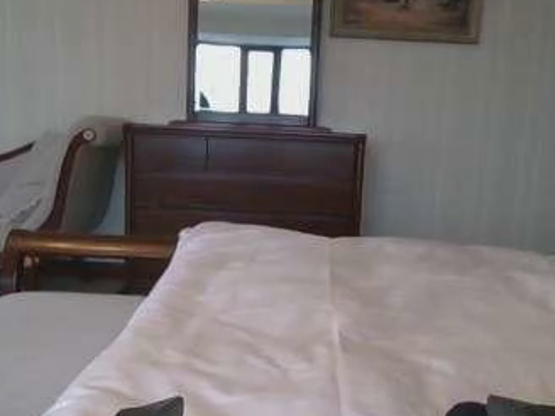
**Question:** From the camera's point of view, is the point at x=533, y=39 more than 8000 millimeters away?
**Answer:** no

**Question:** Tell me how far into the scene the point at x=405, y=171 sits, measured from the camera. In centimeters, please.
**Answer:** It's 372.2 centimeters away.

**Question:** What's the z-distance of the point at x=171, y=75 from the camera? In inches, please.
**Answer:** Depth: 145.2 inches.

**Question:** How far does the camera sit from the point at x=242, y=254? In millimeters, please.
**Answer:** Close to 1405 millimeters.

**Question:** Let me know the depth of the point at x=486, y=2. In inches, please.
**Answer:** 142.1 inches or so.

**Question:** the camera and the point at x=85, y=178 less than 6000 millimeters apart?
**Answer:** yes

